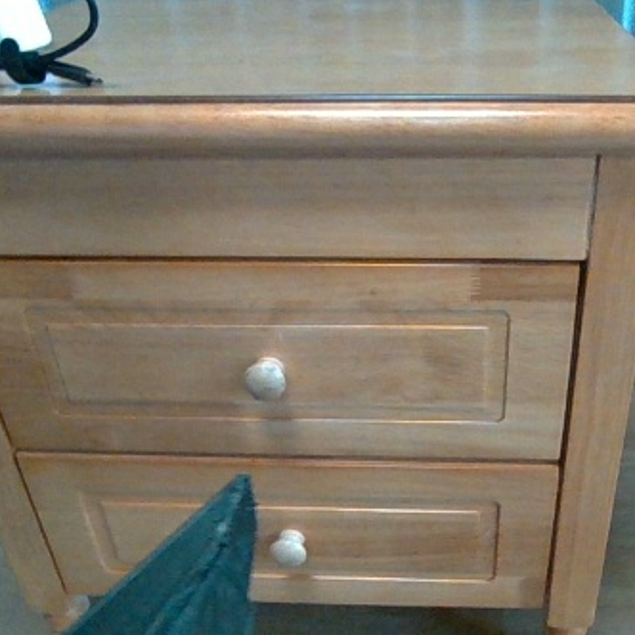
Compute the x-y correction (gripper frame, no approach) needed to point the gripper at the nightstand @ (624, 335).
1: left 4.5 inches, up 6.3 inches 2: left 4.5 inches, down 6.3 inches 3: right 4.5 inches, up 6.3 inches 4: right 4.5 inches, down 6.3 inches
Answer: 4
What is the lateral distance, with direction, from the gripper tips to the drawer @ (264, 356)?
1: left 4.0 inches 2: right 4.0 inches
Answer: 1
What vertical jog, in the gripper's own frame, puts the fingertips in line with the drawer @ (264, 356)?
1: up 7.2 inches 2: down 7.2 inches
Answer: 2
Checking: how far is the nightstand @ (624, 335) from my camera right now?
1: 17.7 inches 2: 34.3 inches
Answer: 1
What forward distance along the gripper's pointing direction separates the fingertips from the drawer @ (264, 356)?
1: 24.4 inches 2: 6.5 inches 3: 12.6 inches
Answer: 3
